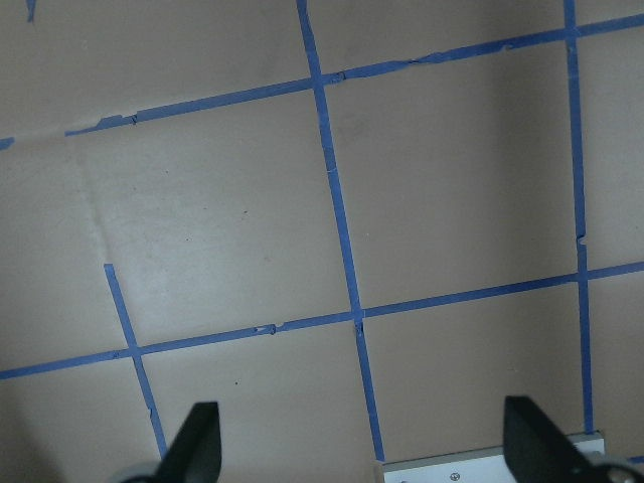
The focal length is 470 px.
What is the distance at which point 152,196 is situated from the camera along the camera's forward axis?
476 millimetres

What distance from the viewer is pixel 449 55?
0.442m

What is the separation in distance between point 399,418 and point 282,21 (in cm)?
44.0

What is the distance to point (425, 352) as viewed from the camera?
519 millimetres

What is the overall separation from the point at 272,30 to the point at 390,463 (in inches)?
19.33

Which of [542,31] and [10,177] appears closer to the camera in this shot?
[542,31]

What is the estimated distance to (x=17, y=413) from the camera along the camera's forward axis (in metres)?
0.540

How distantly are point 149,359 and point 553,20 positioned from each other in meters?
0.537

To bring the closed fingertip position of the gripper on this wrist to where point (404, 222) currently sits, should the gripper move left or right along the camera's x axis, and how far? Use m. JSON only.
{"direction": "right", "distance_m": 0.071}

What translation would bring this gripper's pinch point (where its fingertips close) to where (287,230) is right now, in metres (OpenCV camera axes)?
(-0.050, -0.069, 0.324)

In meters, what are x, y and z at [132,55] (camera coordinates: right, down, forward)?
(-0.182, -0.176, 0.443)

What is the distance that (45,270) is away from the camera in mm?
496

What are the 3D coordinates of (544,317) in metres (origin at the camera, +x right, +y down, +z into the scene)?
(0.240, 0.082, 0.508)

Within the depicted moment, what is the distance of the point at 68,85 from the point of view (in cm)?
44.9

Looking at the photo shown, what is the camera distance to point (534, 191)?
474mm

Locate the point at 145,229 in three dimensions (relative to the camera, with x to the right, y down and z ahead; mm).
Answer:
(-185, -12, 485)

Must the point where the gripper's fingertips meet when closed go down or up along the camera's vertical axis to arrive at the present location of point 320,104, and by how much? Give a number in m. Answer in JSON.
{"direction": "up", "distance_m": 0.191}

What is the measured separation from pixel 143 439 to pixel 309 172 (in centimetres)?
36.8

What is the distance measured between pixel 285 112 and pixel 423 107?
0.134 metres

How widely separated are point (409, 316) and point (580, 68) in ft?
0.970

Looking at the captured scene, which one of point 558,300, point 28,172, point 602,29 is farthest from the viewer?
point 558,300

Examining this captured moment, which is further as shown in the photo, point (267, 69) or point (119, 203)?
point (119, 203)

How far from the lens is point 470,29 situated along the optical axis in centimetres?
43.6

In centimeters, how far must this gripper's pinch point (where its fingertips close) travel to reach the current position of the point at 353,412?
40.3

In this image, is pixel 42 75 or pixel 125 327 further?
pixel 125 327

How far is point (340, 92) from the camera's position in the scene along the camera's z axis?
45.0 cm

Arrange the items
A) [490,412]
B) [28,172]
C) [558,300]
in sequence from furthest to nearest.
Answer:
[490,412], [558,300], [28,172]
